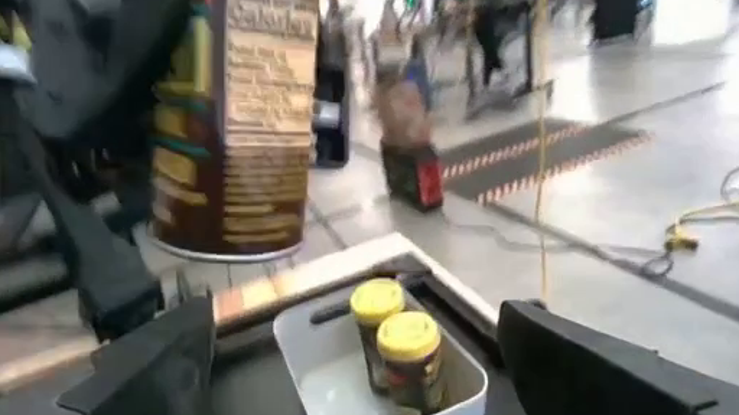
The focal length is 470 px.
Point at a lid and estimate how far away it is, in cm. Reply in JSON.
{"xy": [410, 333], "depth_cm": 37.4}
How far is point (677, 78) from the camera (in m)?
3.604
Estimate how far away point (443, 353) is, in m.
0.413
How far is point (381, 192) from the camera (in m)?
2.948
